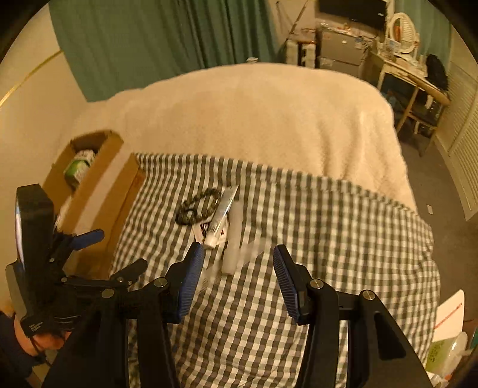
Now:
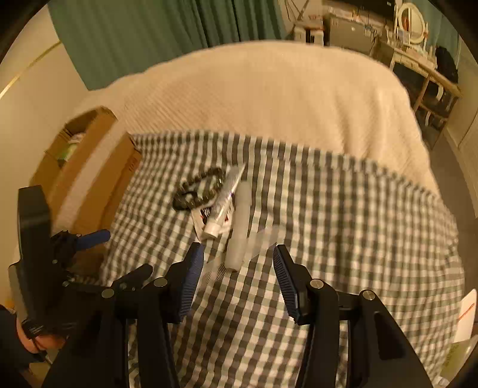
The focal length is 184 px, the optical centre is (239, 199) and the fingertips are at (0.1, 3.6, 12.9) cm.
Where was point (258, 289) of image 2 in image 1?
[249, 289]
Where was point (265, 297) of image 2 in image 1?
[255, 295]
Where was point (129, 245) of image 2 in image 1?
[137, 255]
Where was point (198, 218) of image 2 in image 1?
[198, 232]
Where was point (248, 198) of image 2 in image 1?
[240, 215]
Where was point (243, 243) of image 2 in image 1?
[236, 253]
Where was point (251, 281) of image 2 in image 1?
[244, 283]
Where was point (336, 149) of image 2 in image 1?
[315, 172]
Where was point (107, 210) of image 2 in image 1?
[117, 223]
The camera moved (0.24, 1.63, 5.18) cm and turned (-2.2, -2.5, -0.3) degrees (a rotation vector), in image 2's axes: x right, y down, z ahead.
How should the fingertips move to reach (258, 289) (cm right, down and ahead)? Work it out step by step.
Match in image 1: (249, 289)
Lens distortion: small
Without the rotation = (249, 289) rotated by (2.2, 2.5, 0.3) degrees = (256, 281)
Parallax in y = 281 − 289 = -8 px, too small to triangulate
Depth ≈ 20.5 cm
Right of the camera ≈ 2.3 cm
Down from the camera ≈ 11.1 cm
Offset = (right, down, depth) − fingertips = (2.3, 11.1, 20.5) − (0.1, 3.6, 12.9) = (2.2, 7.5, 7.6) cm
Between the fingers? no
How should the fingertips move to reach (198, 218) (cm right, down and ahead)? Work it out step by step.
Match in image 1: (198, 232)
Lens distortion: small
Without the rotation = (198, 232) rotated by (2.2, 2.5, 0.3) degrees = (206, 224)
Parallax in x = 206 − 198 = 8 px, too small to triangulate
Depth ≈ 25.9 cm
Right of the camera = (x − centre x) × depth / focal length = (198 − 239) × 25.9 / 184 = -5.8 cm
Down from the camera = (y − centre y) × depth / focal length = (218 − 199) × 25.9 / 184 = 2.7 cm
Offset = (right, down, depth) − fingertips = (-5.8, 2.7, 25.9) − (0.1, 3.6, 12.9) = (-5.9, -0.9, 13.0) cm
Between the fingers? no
